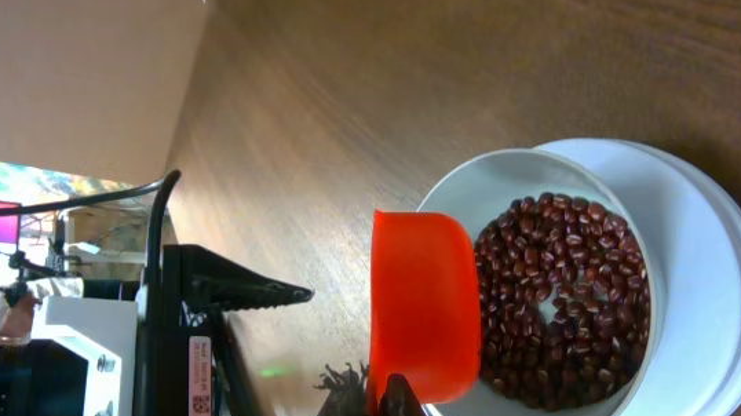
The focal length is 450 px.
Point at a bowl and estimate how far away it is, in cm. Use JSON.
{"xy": [508, 175], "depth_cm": 20.5}
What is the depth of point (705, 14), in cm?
20.9
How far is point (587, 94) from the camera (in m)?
0.25
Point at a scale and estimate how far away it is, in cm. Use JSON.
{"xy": [692, 223], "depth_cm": 17.1}
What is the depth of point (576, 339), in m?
0.19
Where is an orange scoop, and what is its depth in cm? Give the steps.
Location: (426, 285)
Edges: (372, 307), (478, 308)
Size in pixels = sqrt((478 - 372)^2 + (308 - 307)^2) = 106 px
Physical size: about 2.4 cm
Depth = focal length * physical size / size in pixels = 450 * 2.4 / 106 = 10.2 cm
